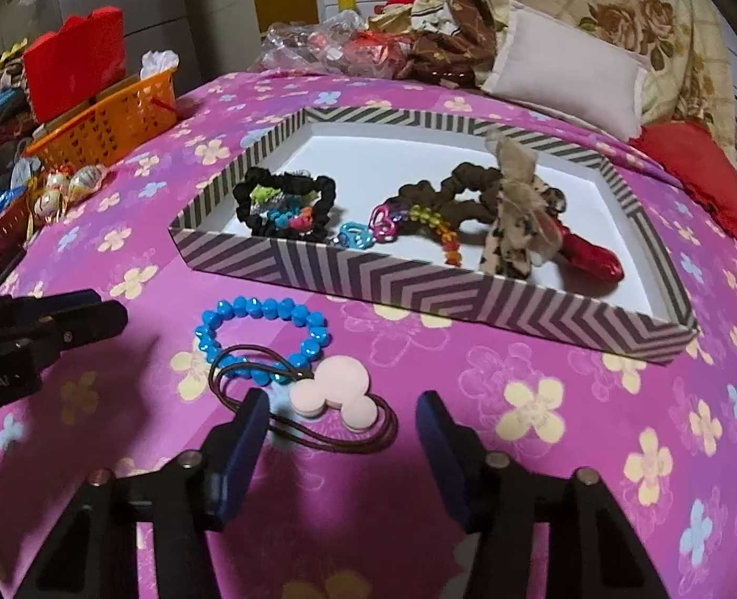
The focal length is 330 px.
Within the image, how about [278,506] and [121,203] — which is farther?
[121,203]

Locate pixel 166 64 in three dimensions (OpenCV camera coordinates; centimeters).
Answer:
(-34.8, -43.4, 38.1)

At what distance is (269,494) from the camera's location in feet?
0.355

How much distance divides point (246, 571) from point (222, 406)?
0.254 ft

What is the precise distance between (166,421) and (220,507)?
9.3 cm

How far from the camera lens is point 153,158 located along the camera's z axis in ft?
1.071

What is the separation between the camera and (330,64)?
697 millimetres

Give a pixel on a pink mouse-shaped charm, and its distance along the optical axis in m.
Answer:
[336, 393], 0.130 m

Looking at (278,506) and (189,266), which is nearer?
(278,506)

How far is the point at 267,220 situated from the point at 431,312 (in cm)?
11.6

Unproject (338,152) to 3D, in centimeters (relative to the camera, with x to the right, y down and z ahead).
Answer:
(-2.7, -14.4, 29.3)

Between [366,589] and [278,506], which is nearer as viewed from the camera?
[366,589]

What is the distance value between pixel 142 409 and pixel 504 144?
271 mm

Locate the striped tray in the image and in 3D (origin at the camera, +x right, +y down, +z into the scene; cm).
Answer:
(407, 289), at (1.9, -0.5, 15.3)

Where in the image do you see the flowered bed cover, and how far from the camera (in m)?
[566,427], 0.123 m

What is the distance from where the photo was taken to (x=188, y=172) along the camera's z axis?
0.989 feet

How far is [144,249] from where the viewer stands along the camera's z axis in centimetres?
21.7

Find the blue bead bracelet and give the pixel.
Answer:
(259,342)

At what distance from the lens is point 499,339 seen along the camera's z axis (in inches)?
6.14

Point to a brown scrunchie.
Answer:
[465,189]

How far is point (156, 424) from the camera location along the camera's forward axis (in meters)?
0.125

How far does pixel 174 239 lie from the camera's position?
6.74 inches

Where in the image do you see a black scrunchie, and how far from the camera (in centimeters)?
(286,205), 21.4 centimeters
